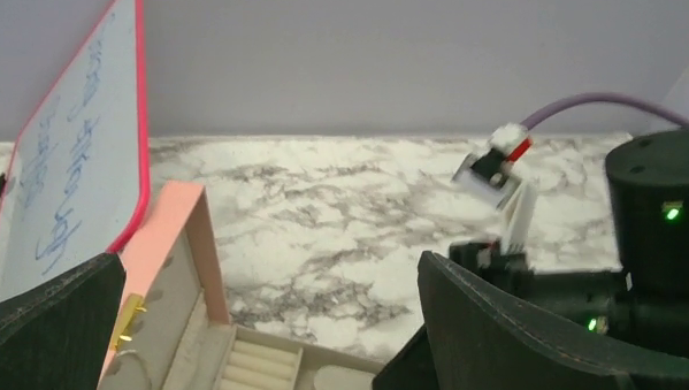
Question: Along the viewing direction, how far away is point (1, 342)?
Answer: The camera is 8.0 centimetres from point (1, 342).

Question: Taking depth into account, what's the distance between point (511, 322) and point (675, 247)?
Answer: It's about 19.3 centimetres.

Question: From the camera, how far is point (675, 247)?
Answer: Depth: 24.4 centimetres.

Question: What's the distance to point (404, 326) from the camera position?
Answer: I'd say 57.7 centimetres.

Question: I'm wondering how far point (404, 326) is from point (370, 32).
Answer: It's about 40.0 centimetres.

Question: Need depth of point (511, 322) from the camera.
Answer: 9.4 centimetres from the camera.

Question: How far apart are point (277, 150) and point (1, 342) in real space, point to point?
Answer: They're about 69.5 centimetres apart.

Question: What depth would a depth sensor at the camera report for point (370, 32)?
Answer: Approximately 70.6 centimetres.

